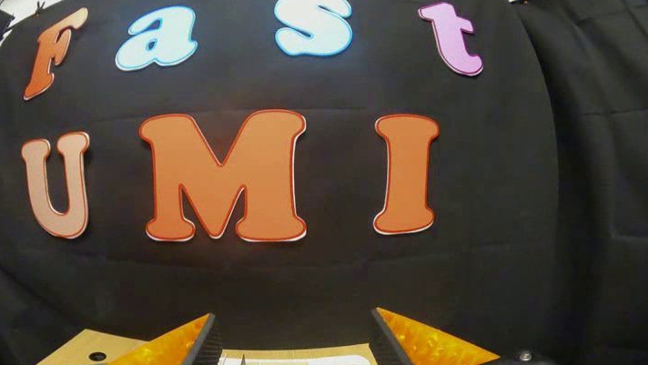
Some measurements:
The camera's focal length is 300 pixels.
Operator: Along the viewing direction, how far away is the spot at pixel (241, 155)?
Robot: The camera is 62.0cm from the spot at pixel (241, 155).
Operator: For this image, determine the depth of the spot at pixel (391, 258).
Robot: About 69.8cm.
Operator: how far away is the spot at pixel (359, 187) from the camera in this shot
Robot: Roughly 67.0cm.
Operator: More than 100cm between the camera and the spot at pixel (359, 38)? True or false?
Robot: false
